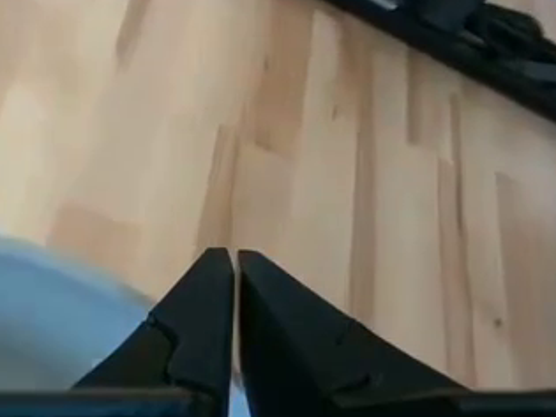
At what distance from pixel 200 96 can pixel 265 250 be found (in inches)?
4.01

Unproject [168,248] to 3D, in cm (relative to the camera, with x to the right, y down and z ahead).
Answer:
(-5.8, 2.1, 30.0)

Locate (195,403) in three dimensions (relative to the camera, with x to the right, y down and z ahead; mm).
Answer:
(-5, 12, 35)

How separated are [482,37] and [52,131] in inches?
14.49

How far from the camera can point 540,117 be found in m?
0.539

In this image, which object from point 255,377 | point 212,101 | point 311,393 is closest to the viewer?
point 311,393

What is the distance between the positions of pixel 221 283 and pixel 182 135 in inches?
9.95

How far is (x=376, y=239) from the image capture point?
382mm

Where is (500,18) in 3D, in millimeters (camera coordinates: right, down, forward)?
(187, -163, 516)

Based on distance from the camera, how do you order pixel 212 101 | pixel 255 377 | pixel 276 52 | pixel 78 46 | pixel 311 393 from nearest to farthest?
pixel 311 393
pixel 255 377
pixel 78 46
pixel 212 101
pixel 276 52

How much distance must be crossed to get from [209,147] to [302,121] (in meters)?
0.077

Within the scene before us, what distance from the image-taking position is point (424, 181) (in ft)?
1.401

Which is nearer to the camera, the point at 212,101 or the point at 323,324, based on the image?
the point at 323,324

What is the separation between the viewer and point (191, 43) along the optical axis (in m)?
0.358

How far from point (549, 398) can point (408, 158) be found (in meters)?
0.398

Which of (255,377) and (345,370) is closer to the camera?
(345,370)

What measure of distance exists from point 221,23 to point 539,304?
0.298 metres

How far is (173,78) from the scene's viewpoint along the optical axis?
13.44 inches

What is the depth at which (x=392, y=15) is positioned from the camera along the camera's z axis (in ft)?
1.488

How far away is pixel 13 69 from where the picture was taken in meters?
0.285

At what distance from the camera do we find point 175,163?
32.1 cm

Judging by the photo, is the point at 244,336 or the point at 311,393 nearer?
the point at 311,393

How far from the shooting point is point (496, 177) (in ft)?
1.553
